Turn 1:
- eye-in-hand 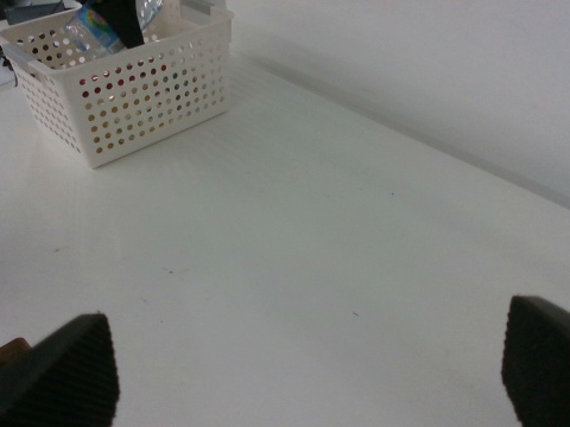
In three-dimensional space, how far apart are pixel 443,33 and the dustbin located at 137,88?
0.407 m.

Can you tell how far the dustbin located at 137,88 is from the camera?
0.679 m.

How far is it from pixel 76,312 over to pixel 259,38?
0.648 m.

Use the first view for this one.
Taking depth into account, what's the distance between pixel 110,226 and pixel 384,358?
0.336 m.

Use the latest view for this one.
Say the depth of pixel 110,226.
0.610 m.

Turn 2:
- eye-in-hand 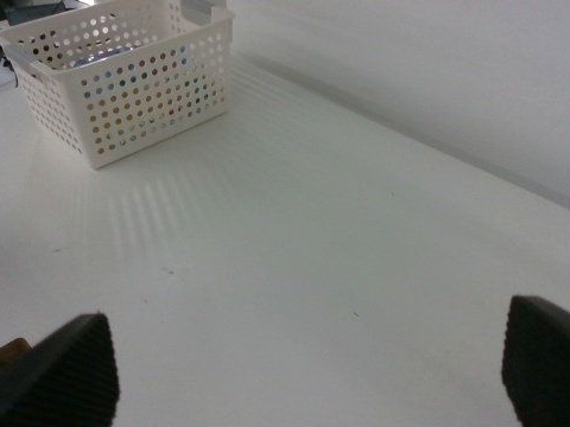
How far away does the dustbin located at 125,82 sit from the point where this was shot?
0.661 m.

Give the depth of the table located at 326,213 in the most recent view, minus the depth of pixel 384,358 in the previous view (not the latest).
0.149 m.

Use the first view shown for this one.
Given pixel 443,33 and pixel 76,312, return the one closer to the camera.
Pixel 76,312.

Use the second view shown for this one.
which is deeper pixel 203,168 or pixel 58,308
Pixel 203,168.

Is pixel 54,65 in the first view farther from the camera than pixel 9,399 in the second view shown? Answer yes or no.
Yes.

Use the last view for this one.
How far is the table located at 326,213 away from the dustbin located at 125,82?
0.295 m.

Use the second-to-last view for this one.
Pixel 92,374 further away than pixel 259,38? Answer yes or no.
No.

